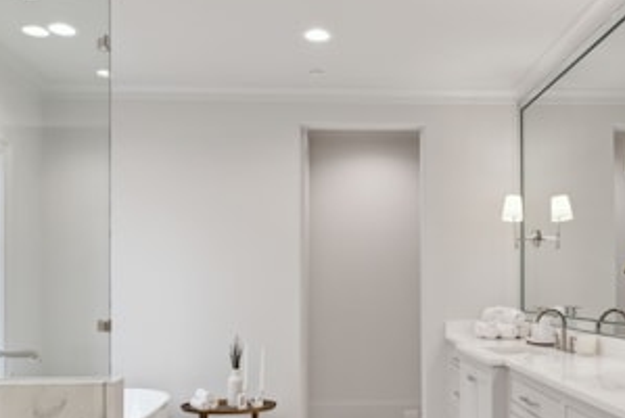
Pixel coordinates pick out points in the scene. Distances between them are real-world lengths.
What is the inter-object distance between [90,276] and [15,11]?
3.23ft

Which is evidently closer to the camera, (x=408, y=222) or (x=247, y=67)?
(x=247, y=67)

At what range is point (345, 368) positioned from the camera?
5.56m

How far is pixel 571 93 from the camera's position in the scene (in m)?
3.68

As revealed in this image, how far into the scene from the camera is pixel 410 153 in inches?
225

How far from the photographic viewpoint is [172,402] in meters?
4.43

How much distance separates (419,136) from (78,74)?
10.1 ft

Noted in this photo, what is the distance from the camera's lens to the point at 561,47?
3.74 metres

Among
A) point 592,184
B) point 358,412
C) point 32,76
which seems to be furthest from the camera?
point 358,412

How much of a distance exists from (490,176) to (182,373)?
8.27ft

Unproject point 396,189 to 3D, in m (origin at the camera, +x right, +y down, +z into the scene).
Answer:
(0.72, -0.15, 5.68)

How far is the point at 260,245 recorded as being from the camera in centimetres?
456

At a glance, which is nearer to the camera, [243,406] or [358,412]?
[243,406]

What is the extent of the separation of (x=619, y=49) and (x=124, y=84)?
3077 millimetres

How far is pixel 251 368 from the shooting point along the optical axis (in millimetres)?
4432

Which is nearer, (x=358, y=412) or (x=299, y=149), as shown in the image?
(x=299, y=149)

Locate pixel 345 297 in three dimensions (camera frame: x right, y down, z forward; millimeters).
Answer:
(294, 774, 5617)

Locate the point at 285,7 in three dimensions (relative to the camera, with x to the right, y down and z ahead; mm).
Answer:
(-124, -961, 3345)

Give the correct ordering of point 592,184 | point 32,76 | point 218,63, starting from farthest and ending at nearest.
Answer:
point 218,63 > point 592,184 > point 32,76

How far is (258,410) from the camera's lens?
3.83 meters

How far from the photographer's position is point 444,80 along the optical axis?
4.44m

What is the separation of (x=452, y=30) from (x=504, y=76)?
3.01 ft

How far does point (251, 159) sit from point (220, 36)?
1.08 metres
